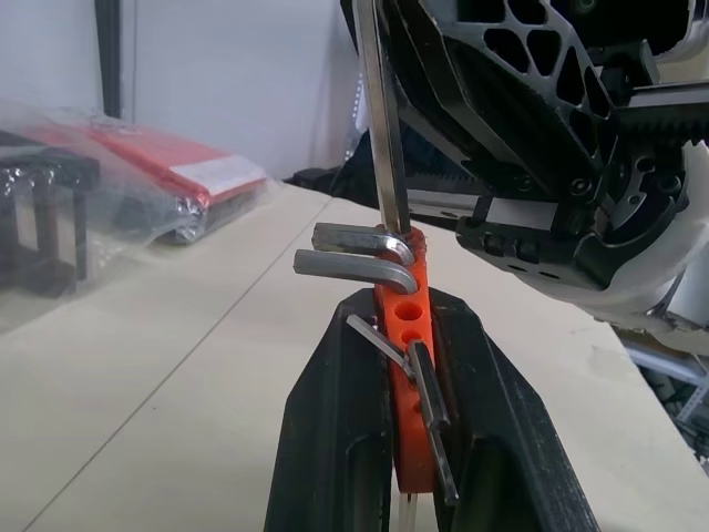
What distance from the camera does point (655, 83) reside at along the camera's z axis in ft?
0.325

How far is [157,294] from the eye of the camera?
35.2 centimetres

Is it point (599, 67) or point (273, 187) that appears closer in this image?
point (599, 67)

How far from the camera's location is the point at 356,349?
0.225 feet

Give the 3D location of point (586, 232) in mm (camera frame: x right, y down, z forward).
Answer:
(52, -9, 97)

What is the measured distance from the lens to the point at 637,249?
0.350ft

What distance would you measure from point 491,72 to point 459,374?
0.049m

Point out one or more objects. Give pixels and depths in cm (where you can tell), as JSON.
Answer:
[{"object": "orange hex key holder", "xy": [406, 331], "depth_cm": 7.1}, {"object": "loose hex key", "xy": [381, 133]}]

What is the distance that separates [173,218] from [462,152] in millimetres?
354

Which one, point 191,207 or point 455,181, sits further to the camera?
point 191,207

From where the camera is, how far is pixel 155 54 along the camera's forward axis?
2.845 feet

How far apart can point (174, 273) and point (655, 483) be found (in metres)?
0.403

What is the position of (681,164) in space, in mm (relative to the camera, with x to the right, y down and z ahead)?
(76, -25, 100)

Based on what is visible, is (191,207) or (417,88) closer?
(417,88)

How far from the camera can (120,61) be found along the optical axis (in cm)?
80.4

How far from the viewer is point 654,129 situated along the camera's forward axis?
0.094 metres

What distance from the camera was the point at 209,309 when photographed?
0.352 metres

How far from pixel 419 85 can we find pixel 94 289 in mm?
336
